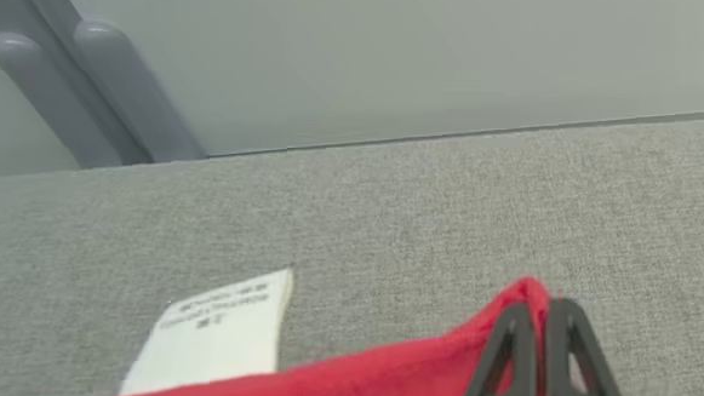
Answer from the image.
If I'm looking through this camera, how far away is the spot at pixel (494, 17)? 51.2cm.
What's the distance to the spot at pixel (278, 7) from the camera position? 53.0cm.
Between the spot at pixel (488, 254) and the spot at pixel (494, 17), what's the distance? 36.8cm.
